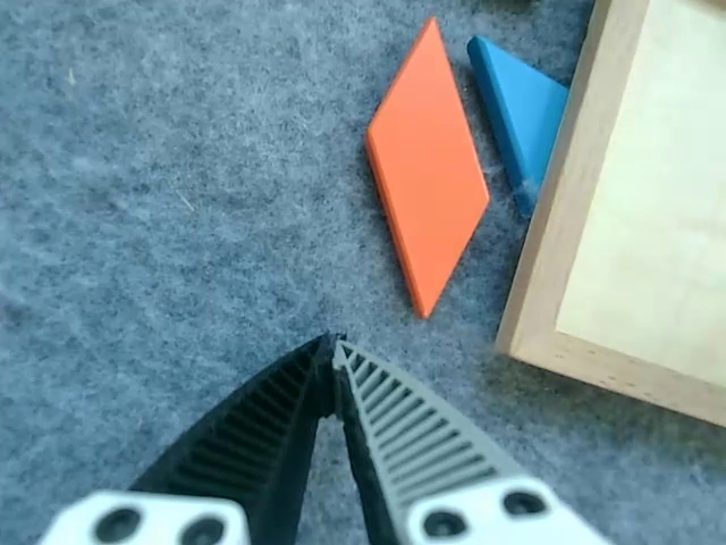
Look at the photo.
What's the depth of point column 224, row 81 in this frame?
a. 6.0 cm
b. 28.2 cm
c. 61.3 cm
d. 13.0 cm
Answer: d
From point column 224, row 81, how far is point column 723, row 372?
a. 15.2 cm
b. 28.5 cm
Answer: a
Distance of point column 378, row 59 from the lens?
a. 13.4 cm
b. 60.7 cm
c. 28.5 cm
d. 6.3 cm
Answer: a
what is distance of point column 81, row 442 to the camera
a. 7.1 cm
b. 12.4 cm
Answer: b
